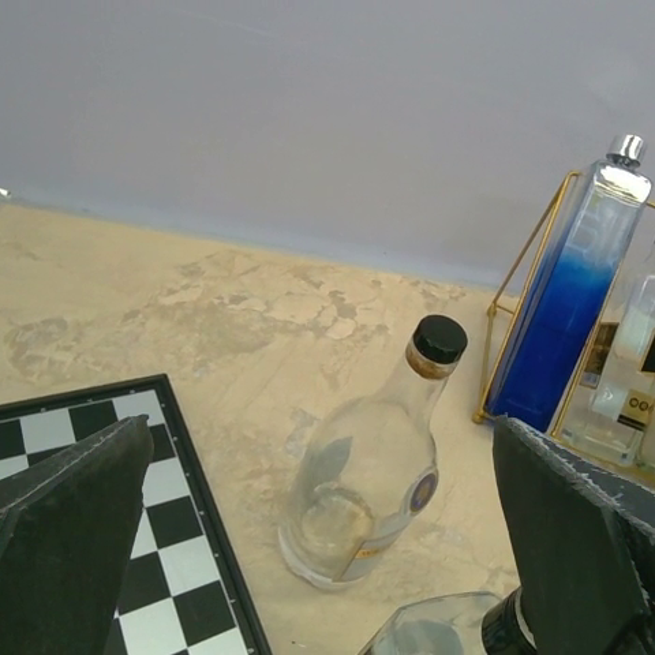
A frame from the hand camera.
Question: Is the black cap @ (x=438, y=337) positioned to the left or right of the gripper in this frame? Format: JSON
Answer: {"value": "right"}

Question: How far away along the pointing direction is the black cap @ (x=438, y=337) from the gripper fingertips, in inches? Round it. Format: JSON
Answer: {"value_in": 5}

